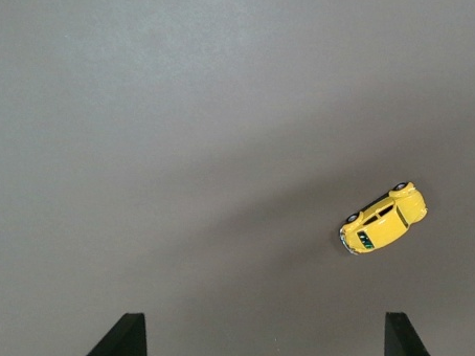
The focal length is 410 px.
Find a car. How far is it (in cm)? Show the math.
Pixel: (383, 220)
Opposite edges: (345, 247), (421, 195)
Size in the image = √((421 - 345)² + (247 - 195)²) = 92 px
Real size ≈ 11.0 cm
Depth = focal length · real size / size in the image = 410 · 11.0 / 92 = 49.0 cm
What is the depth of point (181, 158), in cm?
45.0
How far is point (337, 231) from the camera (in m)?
0.49
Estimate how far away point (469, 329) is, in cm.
55.0
